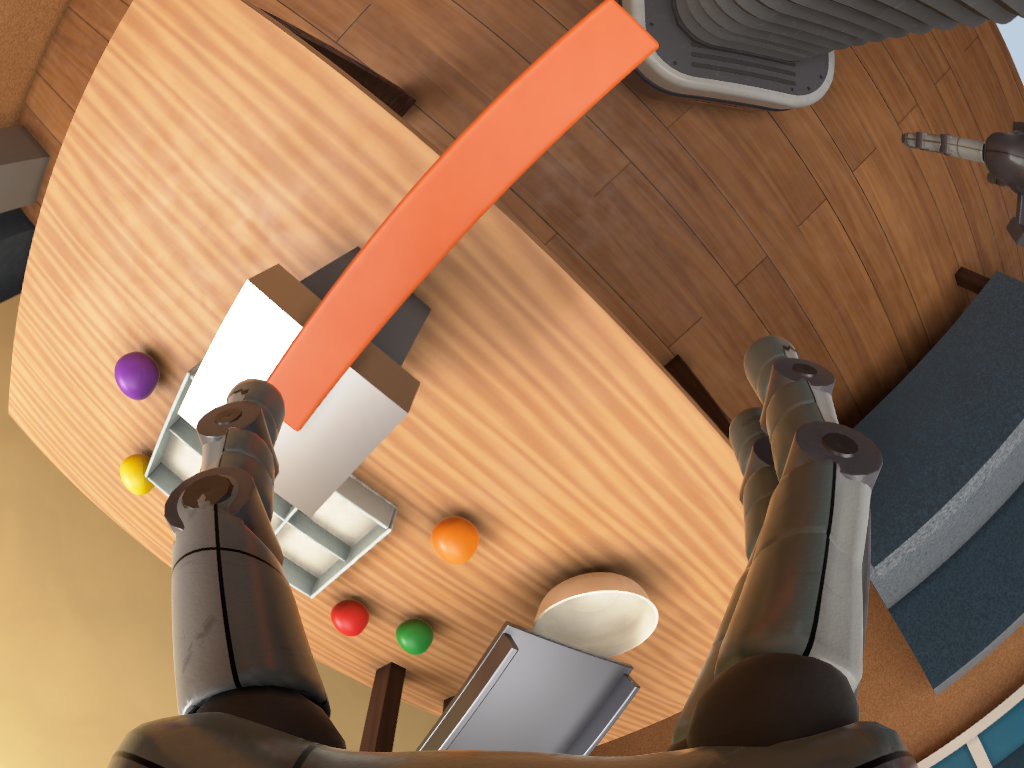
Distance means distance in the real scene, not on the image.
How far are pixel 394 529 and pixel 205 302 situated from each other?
10.56 inches

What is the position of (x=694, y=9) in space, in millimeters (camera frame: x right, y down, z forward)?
(319, -655, 605)

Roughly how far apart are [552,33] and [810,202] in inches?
32.11

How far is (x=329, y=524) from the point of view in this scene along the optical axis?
0.424 metres

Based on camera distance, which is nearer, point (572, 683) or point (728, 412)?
point (572, 683)

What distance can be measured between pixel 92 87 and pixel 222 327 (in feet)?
1.096

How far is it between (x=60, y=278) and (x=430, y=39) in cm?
97.1

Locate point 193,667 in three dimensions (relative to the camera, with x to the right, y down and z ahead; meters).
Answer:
(-0.041, 0.036, 0.044)

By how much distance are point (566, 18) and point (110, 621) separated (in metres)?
1.853

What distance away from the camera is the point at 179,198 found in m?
0.290

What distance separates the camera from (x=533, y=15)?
887mm

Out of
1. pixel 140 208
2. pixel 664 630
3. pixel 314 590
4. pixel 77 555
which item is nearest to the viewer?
pixel 140 208

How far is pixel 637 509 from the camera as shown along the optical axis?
0.417 metres

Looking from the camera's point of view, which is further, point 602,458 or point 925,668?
point 925,668

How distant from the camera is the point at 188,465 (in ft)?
1.305

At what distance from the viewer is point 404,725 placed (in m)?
1.208

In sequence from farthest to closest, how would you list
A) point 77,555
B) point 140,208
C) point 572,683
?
point 77,555 > point 572,683 > point 140,208

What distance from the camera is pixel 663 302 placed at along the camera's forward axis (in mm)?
1210

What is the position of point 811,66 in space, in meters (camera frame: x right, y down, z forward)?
(0.630, -0.668, 0.699)

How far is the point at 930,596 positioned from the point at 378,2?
2.427 metres

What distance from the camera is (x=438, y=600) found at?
0.478 metres

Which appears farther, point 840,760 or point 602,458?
point 602,458

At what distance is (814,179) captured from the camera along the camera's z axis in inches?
40.79
